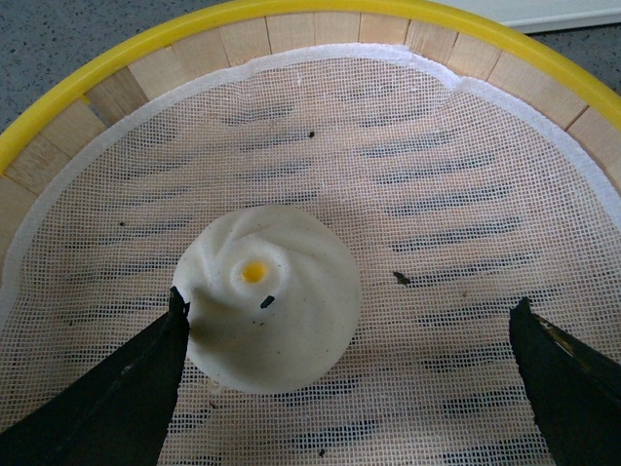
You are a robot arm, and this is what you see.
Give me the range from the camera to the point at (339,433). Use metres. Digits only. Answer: 0.117
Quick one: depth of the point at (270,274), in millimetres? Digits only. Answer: 97
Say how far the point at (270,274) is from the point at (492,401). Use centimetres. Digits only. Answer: 8.1
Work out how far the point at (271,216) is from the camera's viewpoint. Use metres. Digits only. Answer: 0.112
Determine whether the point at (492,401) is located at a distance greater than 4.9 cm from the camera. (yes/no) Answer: yes
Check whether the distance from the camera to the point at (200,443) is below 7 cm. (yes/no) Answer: no
